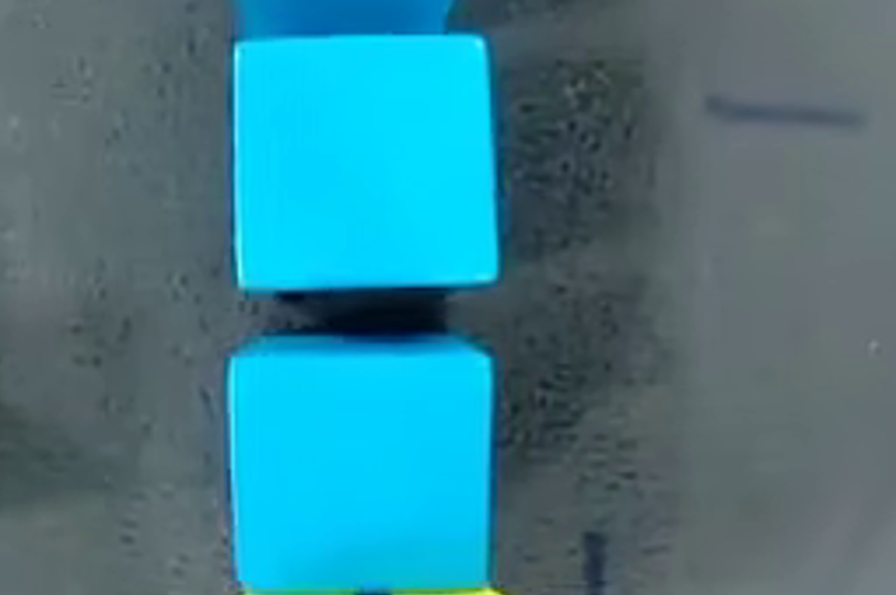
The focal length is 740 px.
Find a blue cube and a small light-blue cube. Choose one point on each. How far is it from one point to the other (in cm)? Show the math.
Blue cube: at (358, 439), depth ≈ 8.3 cm
Small light-blue cube: at (358, 134), depth ≈ 8.4 cm
Difference in the image plane ≈ 3.5 cm
Depth difference = 8.4 - 8.3 = 0.1 cm
Straight-line distance = sqrt(difference in the image plane^2 + depth difference^2) = sqrt(3.5^2 + 0.1^2) = 3.5 cm
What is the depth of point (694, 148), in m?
0.116
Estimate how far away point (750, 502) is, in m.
0.116
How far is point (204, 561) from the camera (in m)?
0.110
